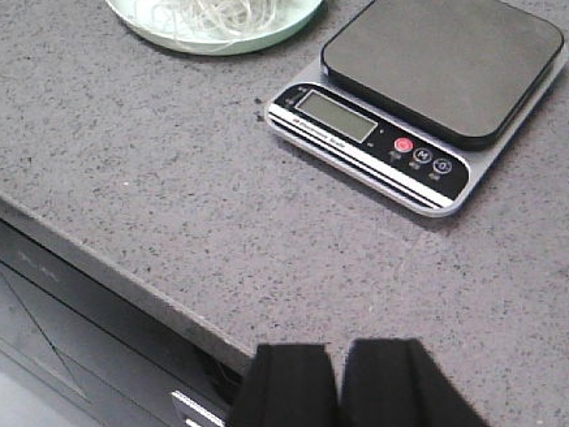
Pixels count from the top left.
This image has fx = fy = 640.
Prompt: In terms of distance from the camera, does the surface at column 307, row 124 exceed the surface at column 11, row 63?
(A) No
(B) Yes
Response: A

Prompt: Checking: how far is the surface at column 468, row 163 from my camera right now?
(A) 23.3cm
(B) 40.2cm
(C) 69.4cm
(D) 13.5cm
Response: B

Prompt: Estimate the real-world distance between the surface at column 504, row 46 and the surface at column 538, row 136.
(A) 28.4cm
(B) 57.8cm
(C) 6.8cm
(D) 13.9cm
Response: C

